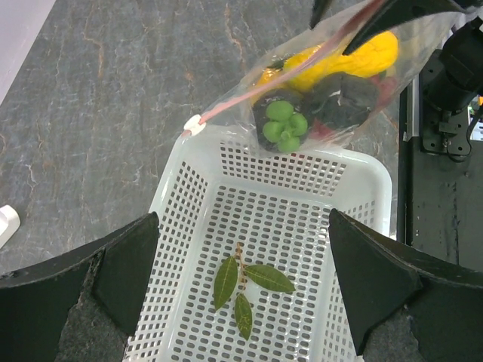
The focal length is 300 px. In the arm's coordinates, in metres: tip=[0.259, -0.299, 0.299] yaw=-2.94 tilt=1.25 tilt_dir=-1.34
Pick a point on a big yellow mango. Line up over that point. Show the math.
Big yellow mango: pixel (376, 56)
Spot straight below the gripper: (264, 267)
Offset right in the picture ≈ 0.117 m
Offset up in the picture ≈ 0.171 m
Picture right, in the arm's axes = (cos(yaw), sin(yaw)) = (cos(-2.94), sin(-2.94)) = (-0.980, -0.200)
Picture up, in the arm's axes = (-sin(yaw), cos(yaw)) = (0.200, -0.980)
Move = offset right × picture right + offset up × picture up = 0.117 × (-0.980, -0.200) + 0.171 × (0.200, -0.980) = (-0.080, -0.191) m
Goal = tip + move = (0.259, -0.299) + (-0.080, -0.191) = (0.179, -0.490) m
Length of the move = √((-0.080)² + (-0.191)²) = 0.207 m
Lined up before moving (within 0.02 m)? 0.207 ≥ 0.02, so no
